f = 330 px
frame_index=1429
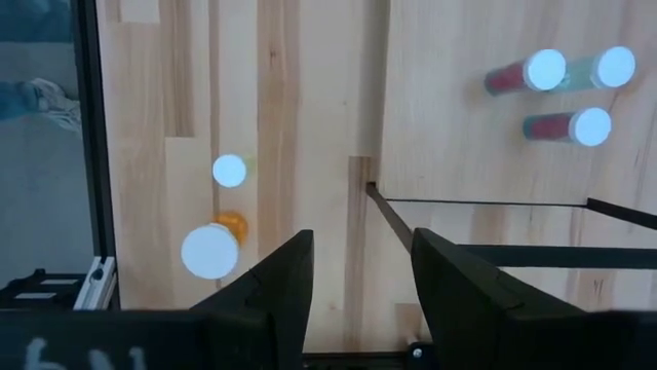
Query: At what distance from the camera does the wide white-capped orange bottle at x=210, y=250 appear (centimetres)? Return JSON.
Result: {"result_cm": 26.8}
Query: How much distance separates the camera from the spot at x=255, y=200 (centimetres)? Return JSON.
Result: {"result_cm": 33.1}
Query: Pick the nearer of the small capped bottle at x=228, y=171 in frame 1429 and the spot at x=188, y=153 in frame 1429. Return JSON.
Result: {"result": "small capped bottle at x=228, y=171 in frame 1429"}
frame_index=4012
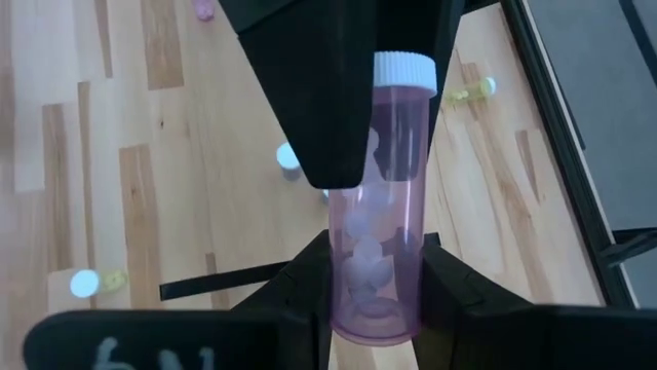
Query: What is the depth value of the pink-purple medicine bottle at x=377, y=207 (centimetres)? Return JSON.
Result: {"result_cm": 7.6}
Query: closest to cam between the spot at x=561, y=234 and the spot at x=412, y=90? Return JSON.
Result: {"result": "spot at x=412, y=90"}
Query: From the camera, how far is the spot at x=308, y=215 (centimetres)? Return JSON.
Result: {"result_cm": 37.9}
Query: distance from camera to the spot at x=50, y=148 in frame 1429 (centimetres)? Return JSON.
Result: {"result_cm": 108.0}
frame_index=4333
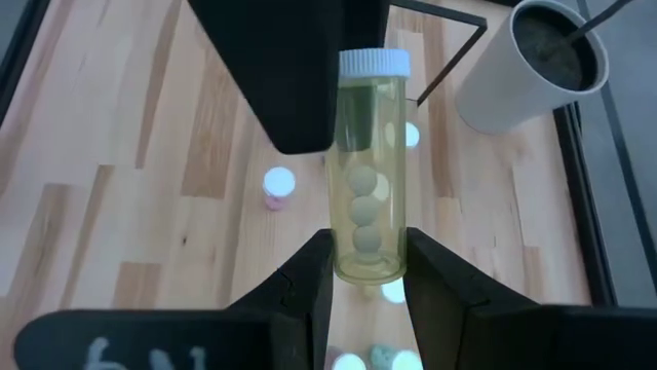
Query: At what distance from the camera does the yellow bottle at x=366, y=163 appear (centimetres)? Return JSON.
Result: {"result_cm": 8.8}
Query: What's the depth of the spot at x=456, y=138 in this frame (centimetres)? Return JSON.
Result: {"result_cm": 48.2}
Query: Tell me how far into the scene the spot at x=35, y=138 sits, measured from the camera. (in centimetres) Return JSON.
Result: {"result_cm": 34.9}
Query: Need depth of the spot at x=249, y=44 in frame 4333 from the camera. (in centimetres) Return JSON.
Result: {"result_cm": 6.2}
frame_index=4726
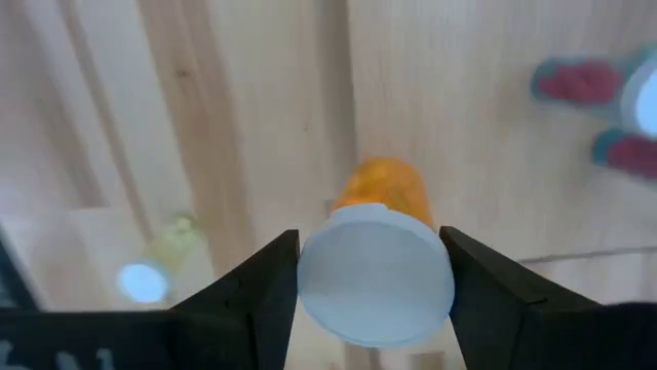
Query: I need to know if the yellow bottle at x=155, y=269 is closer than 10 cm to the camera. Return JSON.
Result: {"result": false}
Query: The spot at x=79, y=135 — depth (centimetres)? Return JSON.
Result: {"result_cm": 21.1}
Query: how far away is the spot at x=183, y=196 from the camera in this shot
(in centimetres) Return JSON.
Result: {"result_cm": 22.9}
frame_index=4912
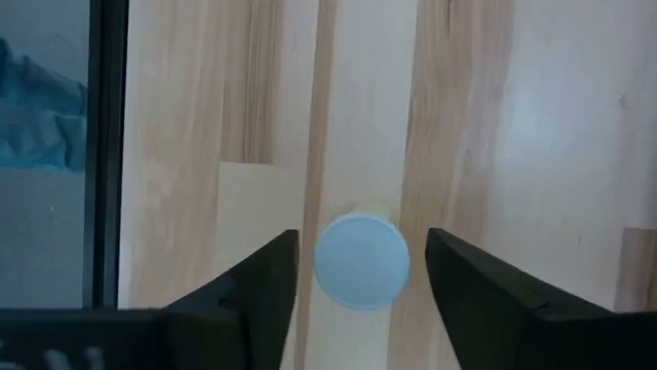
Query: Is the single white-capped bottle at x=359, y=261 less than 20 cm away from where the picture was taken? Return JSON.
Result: {"result": true}
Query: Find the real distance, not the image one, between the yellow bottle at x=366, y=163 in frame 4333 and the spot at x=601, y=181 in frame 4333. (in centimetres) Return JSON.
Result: {"result_cm": 216.8}
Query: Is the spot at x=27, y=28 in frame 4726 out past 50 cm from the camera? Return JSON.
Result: {"result": false}
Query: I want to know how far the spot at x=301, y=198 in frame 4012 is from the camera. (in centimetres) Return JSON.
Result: {"result_cm": 38.3}
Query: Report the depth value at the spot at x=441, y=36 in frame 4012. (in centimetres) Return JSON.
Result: {"result_cm": 9.2}
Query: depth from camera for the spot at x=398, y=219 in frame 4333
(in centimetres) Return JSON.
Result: {"result_cm": 9.4}
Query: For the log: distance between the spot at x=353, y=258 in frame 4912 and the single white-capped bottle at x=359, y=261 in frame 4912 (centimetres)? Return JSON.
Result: {"result_cm": 0.2}
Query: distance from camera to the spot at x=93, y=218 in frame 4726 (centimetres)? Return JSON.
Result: {"result_cm": 23.4}
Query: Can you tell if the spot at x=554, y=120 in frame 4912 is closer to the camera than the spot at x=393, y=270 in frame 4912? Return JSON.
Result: {"result": false}
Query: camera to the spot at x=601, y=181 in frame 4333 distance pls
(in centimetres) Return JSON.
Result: {"result_cm": 174.6}
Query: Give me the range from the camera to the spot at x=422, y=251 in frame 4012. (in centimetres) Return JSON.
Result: {"result_cm": 8.5}
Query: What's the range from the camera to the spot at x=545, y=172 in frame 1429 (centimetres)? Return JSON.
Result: {"result_cm": 29.8}
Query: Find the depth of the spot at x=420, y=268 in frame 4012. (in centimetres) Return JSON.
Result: {"result_cm": 8.0}
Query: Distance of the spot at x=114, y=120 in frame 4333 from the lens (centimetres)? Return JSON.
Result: {"result_cm": 37.4}
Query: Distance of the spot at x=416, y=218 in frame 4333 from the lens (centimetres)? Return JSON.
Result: {"result_cm": 42.5}
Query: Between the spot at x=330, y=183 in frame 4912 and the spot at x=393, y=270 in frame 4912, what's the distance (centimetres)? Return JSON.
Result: {"result_cm": 7.2}
